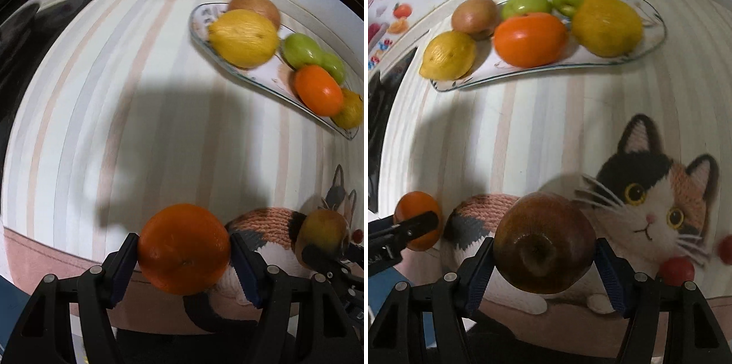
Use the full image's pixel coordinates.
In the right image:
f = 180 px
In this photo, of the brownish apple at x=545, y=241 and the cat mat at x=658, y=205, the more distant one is the cat mat.
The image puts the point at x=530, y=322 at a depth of 13.6cm.
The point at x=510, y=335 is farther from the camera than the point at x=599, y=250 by 4.5cm.
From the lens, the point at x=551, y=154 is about 14.1cm away.
